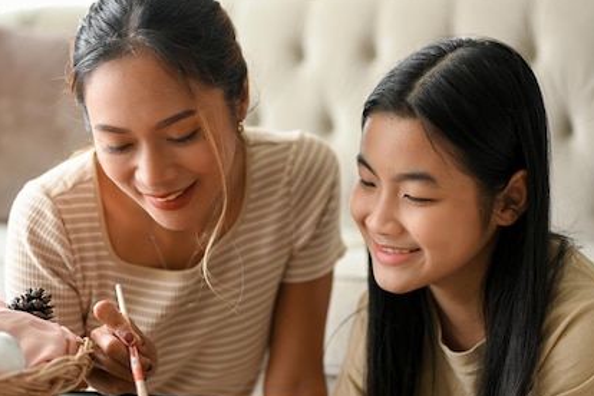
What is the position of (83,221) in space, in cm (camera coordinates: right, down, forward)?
(-29, 3, 157)

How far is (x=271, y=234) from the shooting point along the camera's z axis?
169cm

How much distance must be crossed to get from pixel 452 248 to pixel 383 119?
0.18 m

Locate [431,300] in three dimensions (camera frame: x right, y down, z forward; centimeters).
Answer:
(18, 14, 155)

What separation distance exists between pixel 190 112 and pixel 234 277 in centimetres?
35

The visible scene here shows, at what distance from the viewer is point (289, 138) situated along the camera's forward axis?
5.73ft

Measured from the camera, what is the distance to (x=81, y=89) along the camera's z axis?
1459 mm

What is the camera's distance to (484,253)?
1460 millimetres

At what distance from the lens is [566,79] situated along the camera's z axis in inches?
91.4

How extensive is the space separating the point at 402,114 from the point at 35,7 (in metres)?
1.66

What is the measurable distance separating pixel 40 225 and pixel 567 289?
68 centimetres

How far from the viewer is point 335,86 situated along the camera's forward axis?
8.12 ft

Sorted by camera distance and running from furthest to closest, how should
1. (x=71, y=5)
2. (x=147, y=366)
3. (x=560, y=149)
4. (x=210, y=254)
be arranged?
(x=71, y=5) → (x=560, y=149) → (x=210, y=254) → (x=147, y=366)

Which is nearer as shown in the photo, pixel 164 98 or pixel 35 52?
pixel 164 98

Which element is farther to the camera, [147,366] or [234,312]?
[234,312]

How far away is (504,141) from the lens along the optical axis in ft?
4.55

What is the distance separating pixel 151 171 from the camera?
1374 millimetres

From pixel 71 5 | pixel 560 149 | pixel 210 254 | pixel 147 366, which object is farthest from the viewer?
pixel 71 5

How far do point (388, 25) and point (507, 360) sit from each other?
123cm

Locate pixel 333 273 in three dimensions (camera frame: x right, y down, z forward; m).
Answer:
(0.06, 0.12, 1.83)

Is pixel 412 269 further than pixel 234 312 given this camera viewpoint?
No

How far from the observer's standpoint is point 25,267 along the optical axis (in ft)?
5.06

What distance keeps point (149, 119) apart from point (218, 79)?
13 centimetres
